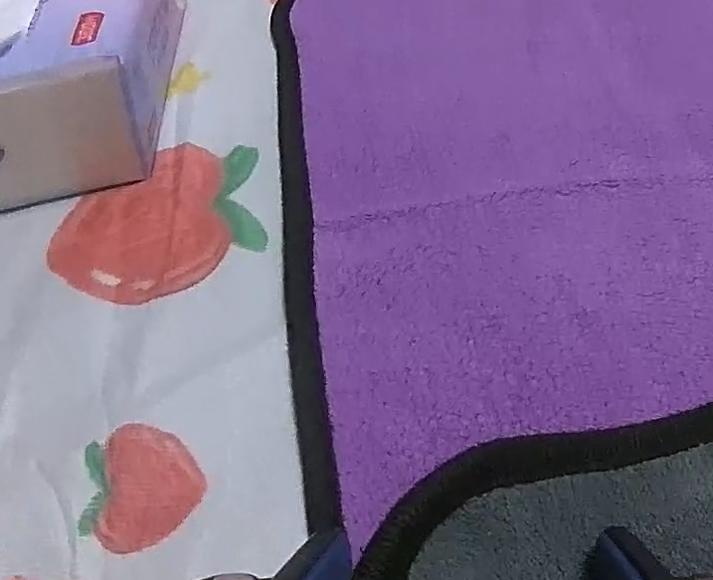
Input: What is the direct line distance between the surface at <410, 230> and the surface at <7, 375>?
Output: Approx. 13.7 centimetres
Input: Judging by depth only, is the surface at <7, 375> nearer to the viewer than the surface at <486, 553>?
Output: No
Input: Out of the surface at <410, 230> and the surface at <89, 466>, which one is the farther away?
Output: The surface at <410, 230>
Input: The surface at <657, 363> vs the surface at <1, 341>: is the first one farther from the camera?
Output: No
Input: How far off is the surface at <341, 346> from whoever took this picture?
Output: Approx. 20.6 centimetres
